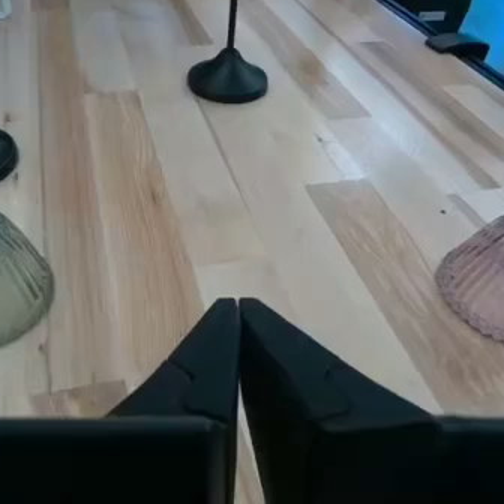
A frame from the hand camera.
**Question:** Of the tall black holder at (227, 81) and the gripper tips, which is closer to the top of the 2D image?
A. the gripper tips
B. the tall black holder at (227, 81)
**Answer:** B

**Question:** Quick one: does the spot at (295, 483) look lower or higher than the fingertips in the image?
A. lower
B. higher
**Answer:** A

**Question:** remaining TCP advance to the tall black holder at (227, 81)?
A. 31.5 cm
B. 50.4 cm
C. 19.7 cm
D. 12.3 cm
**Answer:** A

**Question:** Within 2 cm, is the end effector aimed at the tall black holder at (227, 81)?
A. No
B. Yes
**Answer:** A

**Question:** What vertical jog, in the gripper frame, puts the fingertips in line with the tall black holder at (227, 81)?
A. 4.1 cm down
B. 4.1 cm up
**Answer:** B

